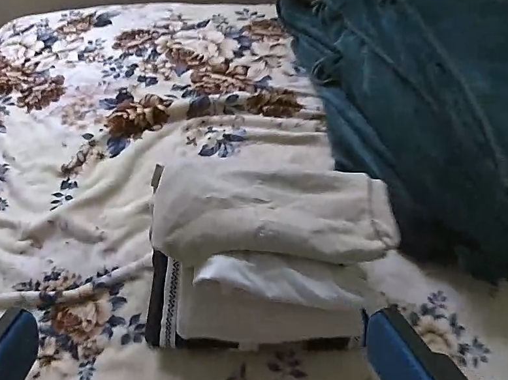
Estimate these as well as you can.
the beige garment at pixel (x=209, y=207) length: 29.4 cm
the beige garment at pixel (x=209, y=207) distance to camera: 45.5 cm
